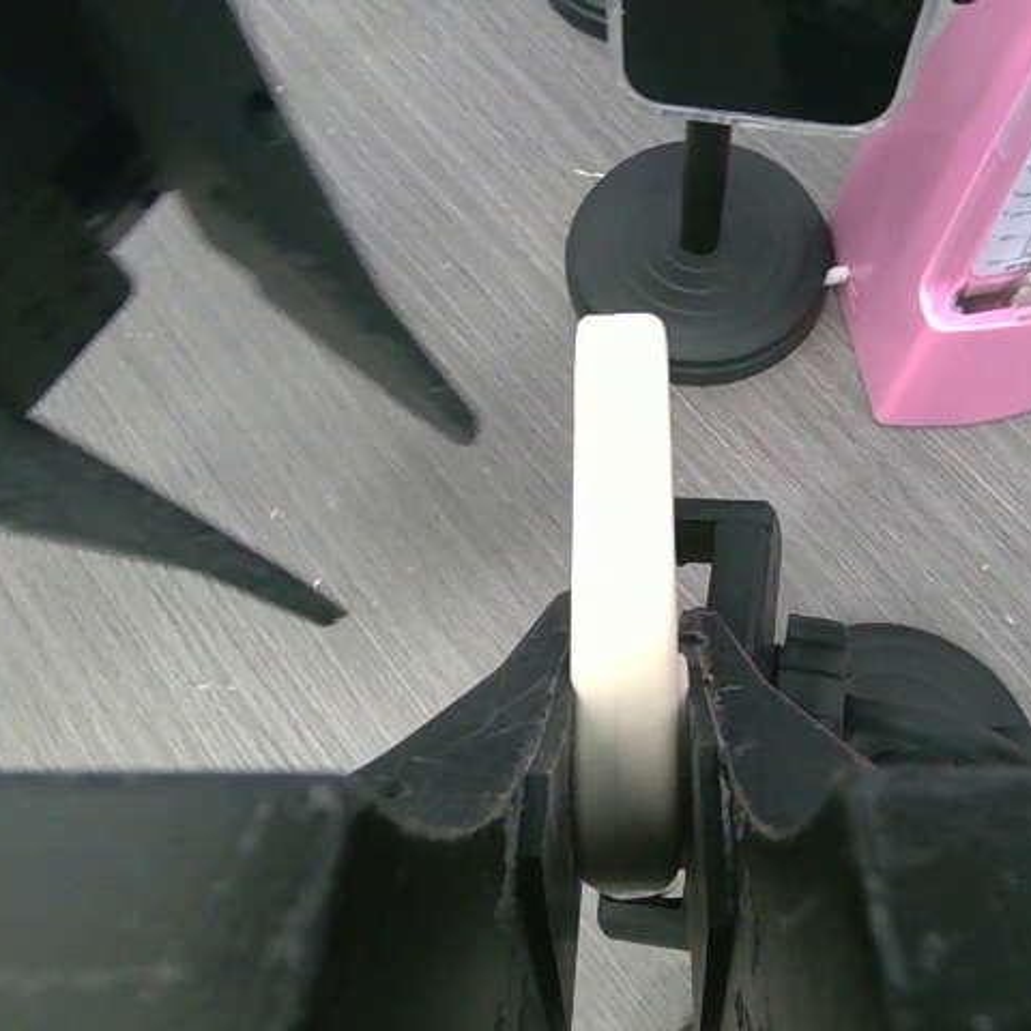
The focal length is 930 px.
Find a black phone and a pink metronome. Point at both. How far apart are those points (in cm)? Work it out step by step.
Black phone: at (772, 59), depth ≈ 22.6 cm
Pink metronome: at (1019, 181), depth ≈ 27.9 cm
Offset across the image ≈ 8.2 cm
Depth offset = 27.9 − 22.6 = 5.3 cm
Distance = √(offset across the image² + depth offset²) = √(8.2² + 5.3²) = 9.8 cm
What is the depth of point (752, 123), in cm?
24.5
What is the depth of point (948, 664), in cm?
32.7
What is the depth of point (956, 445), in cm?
37.6
